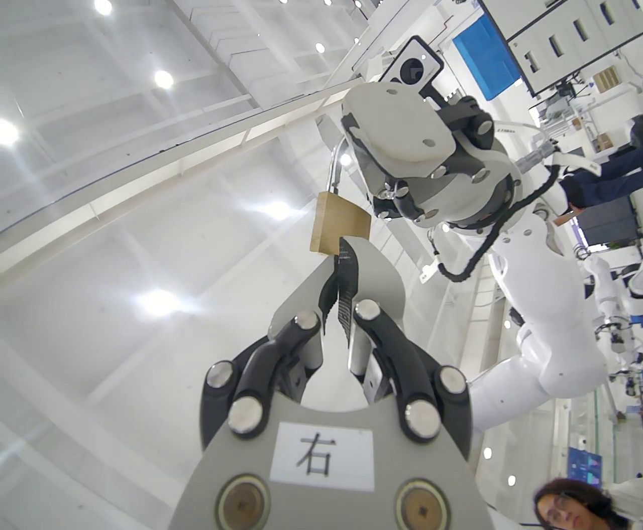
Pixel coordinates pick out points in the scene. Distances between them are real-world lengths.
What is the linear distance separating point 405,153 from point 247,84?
5.164 metres

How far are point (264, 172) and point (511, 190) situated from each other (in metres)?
4.535

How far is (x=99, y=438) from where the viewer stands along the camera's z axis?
2.099 m

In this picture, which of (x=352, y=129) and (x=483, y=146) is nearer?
(x=352, y=129)

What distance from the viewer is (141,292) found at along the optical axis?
2747 mm

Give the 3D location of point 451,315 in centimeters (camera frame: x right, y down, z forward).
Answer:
(272.8, 138.3, 516.4)

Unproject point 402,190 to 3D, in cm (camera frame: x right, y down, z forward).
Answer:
(4.4, -3.5, 13.6)

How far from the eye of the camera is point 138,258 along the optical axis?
2.833 metres

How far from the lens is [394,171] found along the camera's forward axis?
0.339 ft

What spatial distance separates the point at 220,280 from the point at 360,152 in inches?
145.15

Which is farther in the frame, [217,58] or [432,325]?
[432,325]

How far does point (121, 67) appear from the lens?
9.556 feet

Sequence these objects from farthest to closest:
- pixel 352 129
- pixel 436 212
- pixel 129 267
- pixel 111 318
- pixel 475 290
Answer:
pixel 475 290 → pixel 129 267 → pixel 111 318 → pixel 436 212 → pixel 352 129

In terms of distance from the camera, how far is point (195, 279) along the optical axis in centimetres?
327.9

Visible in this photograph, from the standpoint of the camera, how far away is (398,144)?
0.102 meters

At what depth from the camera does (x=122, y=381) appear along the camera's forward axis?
93.10 inches

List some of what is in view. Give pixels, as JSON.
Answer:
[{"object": "padlock", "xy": [340, 224]}]

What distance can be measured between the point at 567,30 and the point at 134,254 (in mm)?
4255
